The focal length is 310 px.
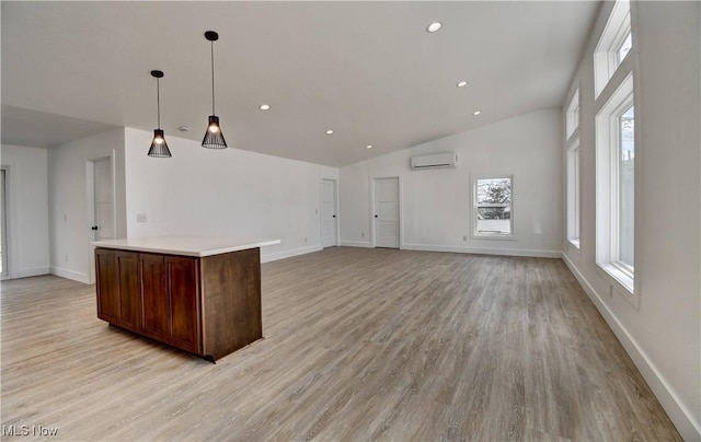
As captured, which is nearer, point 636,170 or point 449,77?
point 636,170

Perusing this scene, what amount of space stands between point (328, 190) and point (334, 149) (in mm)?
1939

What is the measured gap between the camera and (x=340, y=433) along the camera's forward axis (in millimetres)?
1618

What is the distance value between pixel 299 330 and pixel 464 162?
233 inches

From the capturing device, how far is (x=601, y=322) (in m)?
3.06

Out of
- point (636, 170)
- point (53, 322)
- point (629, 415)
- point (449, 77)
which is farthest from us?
point (449, 77)

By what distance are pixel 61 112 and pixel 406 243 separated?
6.88 meters

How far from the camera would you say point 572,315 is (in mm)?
3260

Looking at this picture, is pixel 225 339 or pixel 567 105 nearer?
pixel 225 339

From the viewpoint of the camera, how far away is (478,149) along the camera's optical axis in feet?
23.6

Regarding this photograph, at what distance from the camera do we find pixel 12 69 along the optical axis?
9.36 feet

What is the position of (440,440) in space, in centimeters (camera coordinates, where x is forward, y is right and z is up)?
(157, 45, -110)

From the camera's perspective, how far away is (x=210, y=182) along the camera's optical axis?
5.55 m

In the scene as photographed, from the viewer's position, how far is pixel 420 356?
244cm

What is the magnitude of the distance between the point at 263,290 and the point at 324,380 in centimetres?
253

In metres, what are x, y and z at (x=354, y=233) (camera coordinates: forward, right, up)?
(8.98, 0.11, -0.36)

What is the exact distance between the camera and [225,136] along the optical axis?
17.1ft

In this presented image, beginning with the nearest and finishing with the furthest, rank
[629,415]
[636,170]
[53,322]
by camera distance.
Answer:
[629,415] → [636,170] → [53,322]

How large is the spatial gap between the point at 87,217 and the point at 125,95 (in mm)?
2542

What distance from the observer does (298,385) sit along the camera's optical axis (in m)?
2.06

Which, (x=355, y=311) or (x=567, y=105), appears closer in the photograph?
(x=355, y=311)

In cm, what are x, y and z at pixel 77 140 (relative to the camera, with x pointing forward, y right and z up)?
(506, -441, 130)

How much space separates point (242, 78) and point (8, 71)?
2.04 metres
